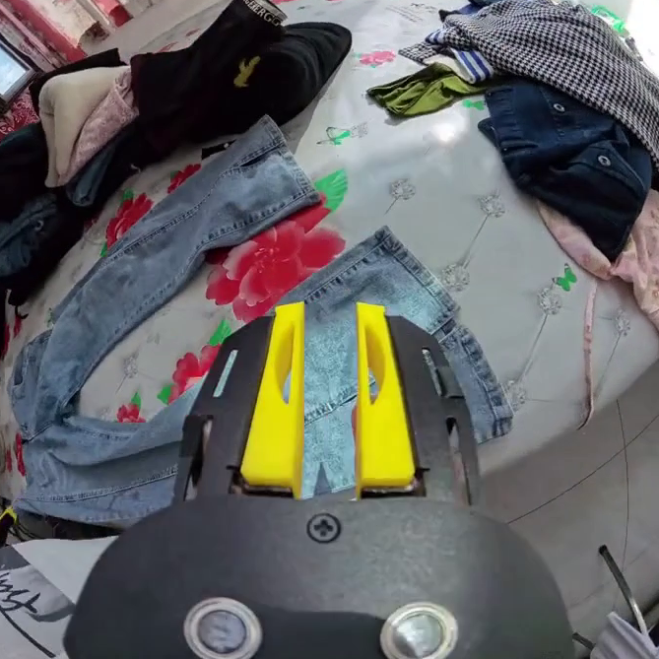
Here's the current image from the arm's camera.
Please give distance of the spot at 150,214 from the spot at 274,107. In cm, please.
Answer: about 30.3 centimeters
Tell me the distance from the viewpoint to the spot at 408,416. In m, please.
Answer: about 0.075 meters
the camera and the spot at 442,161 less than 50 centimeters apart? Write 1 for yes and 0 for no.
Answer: 1
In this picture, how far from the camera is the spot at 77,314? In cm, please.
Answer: about 40.2 centimeters
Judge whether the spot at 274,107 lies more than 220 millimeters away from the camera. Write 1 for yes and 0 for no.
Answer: 1
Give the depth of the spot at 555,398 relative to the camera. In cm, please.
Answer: about 24.7 centimeters
